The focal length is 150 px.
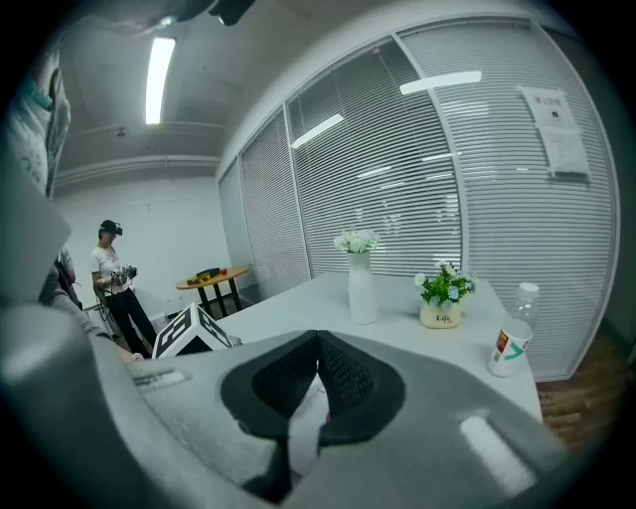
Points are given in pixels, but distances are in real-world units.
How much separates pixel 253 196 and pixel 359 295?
1780 mm

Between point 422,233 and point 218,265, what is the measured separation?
3.227 m

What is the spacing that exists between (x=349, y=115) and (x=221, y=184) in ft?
9.042

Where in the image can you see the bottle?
(510,345)

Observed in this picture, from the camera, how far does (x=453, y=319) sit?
32.3 centimetres

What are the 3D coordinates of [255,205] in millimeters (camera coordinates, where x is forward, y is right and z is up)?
(1706, -790, 600)

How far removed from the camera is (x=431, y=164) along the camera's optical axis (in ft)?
1.971

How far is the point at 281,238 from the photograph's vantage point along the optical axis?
1494 mm

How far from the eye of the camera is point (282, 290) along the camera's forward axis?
66.61 inches

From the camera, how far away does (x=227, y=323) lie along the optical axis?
56.1 centimetres

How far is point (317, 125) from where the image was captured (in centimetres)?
96.3

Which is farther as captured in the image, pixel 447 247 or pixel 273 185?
pixel 273 185

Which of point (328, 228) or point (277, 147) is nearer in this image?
point (328, 228)

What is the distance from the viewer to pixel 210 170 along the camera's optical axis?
2508mm

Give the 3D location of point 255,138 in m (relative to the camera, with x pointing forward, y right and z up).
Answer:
(1.494, -0.794, 1.424)

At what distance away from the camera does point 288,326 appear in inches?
20.07

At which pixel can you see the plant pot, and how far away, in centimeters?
(443, 318), 33.3 centimeters

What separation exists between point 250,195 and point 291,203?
82.8 centimetres

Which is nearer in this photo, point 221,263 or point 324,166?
point 324,166
